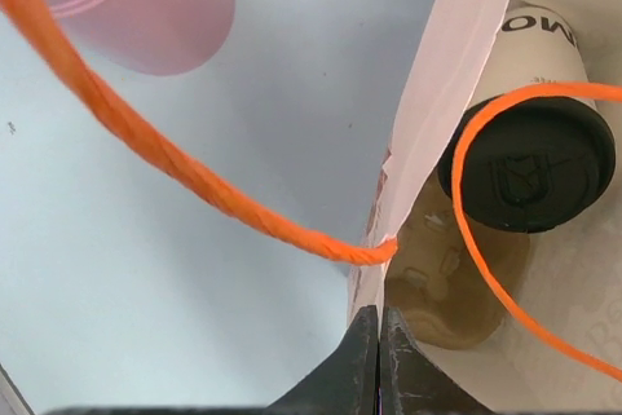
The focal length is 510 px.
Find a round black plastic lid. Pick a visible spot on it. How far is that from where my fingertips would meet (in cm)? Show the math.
Where the fingertips would meet: pixel (378, 309), depth ≈ 14.9 cm
Round black plastic lid: pixel (542, 160), depth ≈ 24.5 cm
Ahead = object depth - fingertip depth = 24.5 - 14.9 = 9.6 cm
Right of the fingertips ≈ 7.8 cm
Down from the fingertips ≈ -6.1 cm
Straight-line distance = sqrt(ahead^2 + right^2 + down^2) = sqrt(9.6^2 + 7.8^2 + (-6.1)^2) = 13.8 cm
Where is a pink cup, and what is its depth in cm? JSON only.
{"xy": [151, 5], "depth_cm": 25.5}
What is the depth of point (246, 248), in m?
0.377
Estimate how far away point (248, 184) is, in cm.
37.0
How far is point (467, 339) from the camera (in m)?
0.351
